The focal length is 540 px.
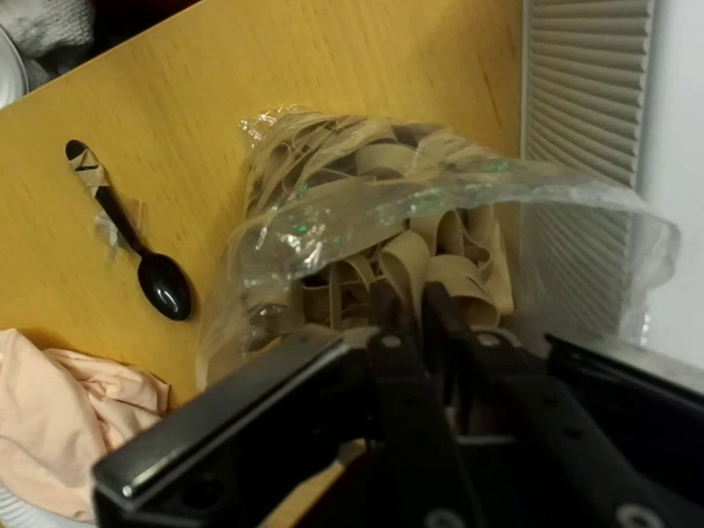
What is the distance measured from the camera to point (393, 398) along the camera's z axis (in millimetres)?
105

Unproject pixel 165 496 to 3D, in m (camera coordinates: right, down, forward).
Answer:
(-0.029, 0.036, 0.081)

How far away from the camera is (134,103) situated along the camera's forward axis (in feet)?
1.213

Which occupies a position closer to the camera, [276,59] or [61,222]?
[276,59]

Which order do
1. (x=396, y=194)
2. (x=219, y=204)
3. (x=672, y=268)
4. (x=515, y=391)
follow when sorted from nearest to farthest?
(x=515, y=391)
(x=396, y=194)
(x=672, y=268)
(x=219, y=204)

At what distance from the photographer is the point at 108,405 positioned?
1.348 ft

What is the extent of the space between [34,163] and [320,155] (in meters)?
0.277

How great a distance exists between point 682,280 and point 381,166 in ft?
0.432

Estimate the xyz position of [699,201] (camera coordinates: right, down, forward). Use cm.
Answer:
(13.3, -2.4, 21.7)

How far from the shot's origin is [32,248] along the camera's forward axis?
42.2 cm

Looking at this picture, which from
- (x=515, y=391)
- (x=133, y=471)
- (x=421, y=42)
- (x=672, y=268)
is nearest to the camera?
(x=133, y=471)

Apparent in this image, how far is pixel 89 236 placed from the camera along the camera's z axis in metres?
0.412

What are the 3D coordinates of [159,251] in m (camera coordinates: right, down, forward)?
(-0.151, -0.010, 0.412)

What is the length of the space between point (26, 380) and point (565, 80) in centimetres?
40.9

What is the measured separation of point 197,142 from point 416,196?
0.262 metres

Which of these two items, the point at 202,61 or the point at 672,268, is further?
the point at 202,61

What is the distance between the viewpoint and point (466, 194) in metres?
0.154

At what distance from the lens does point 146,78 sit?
36.2cm

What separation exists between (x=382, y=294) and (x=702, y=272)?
145 mm

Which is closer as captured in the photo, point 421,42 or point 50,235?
point 421,42

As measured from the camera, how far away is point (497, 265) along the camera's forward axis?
24.8 cm

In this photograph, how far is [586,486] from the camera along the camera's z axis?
84 mm

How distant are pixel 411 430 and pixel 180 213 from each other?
34.0 cm
